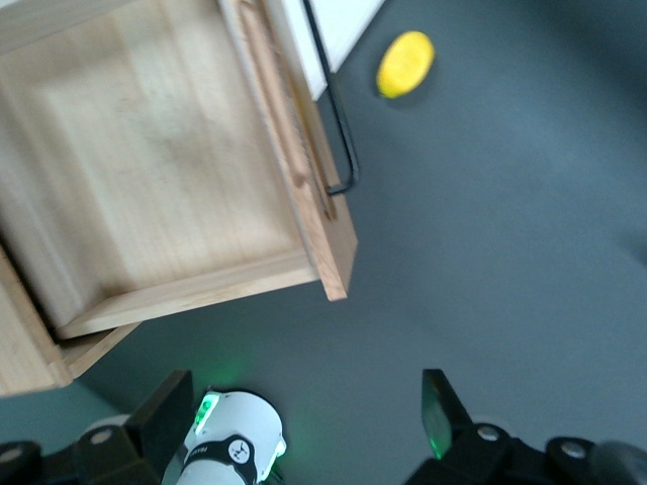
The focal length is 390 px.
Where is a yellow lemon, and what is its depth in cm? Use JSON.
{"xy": [405, 65], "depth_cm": 47.8}
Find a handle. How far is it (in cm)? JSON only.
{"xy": [329, 191], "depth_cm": 32.0}
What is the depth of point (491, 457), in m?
0.086
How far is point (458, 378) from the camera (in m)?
0.659
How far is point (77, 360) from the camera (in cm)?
34.8
